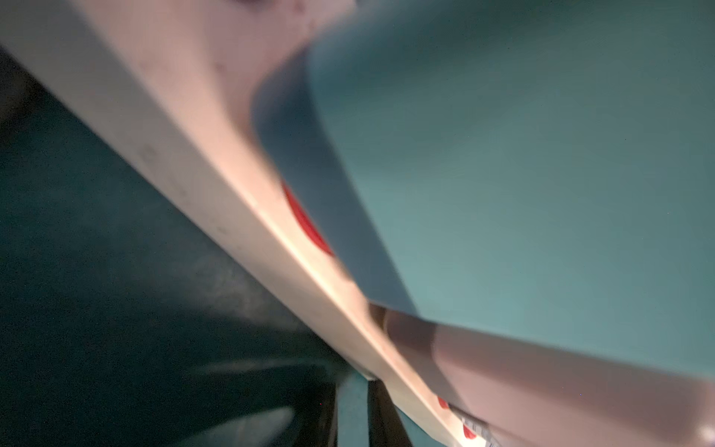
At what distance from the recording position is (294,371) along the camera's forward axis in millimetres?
83

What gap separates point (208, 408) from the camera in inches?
2.58

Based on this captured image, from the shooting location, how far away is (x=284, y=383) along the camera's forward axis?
8.0cm

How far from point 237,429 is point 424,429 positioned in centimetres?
10.1

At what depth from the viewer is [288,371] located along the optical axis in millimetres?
81

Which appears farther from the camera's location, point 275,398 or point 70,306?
point 275,398

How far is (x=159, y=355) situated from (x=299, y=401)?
0.155 ft

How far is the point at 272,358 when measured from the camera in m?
0.077

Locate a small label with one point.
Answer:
(475, 427)

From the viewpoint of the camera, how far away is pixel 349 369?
99 mm

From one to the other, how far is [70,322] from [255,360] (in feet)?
0.133

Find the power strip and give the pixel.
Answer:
(200,163)

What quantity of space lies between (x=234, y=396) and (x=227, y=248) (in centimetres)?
4.0

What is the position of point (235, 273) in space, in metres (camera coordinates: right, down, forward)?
(-0.031, 0.009, 0.067)

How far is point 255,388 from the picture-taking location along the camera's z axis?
2.91 inches

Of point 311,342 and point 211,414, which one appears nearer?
point 211,414

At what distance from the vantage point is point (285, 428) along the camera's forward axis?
0.271 feet

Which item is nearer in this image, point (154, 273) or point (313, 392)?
point (154, 273)

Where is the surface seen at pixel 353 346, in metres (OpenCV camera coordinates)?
(0.000, 0.032, 0.078)
